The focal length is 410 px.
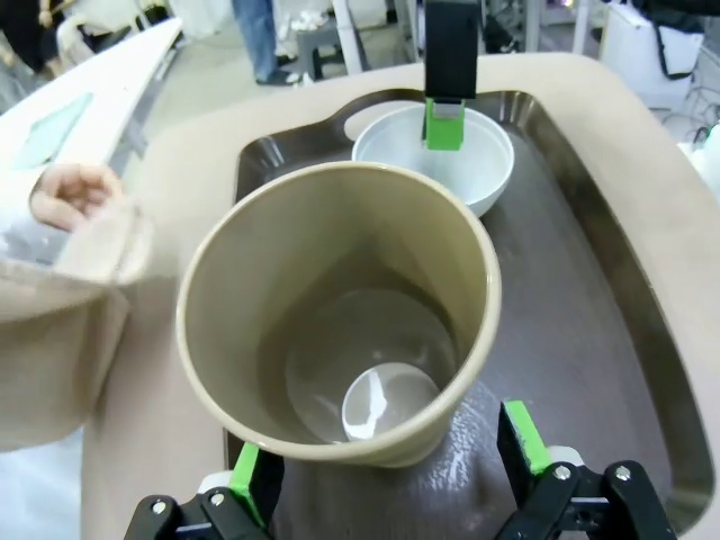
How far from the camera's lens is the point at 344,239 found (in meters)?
0.14

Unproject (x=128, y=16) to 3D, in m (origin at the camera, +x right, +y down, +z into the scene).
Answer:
(-1.745, -1.961, 2.289)

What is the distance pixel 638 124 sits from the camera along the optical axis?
1.134ft

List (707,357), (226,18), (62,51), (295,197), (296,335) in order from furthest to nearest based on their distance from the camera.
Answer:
(226,18) > (62,51) > (707,357) > (296,335) > (295,197)

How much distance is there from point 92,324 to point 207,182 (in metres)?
0.18

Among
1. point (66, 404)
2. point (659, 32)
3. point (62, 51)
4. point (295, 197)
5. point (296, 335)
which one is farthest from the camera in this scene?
point (62, 51)

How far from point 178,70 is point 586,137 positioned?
9.435ft

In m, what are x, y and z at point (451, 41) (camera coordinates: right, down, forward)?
(0.049, -0.126, 0.191)

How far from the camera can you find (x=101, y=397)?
276 mm

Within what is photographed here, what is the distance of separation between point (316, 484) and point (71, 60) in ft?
10.40

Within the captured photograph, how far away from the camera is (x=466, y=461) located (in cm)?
21.5

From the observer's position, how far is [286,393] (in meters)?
0.15

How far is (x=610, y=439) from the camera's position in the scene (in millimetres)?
202

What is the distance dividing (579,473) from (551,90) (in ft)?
1.40

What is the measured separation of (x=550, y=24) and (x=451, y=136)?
2831mm

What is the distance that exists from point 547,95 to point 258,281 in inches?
15.88

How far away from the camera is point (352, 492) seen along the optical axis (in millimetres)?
217

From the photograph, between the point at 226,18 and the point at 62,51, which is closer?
the point at 62,51

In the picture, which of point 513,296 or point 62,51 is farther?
point 62,51

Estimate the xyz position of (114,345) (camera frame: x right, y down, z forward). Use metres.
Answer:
(-0.203, 0.058, 0.294)

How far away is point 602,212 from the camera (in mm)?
267

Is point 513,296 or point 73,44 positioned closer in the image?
point 513,296

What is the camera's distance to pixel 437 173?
0.33 m
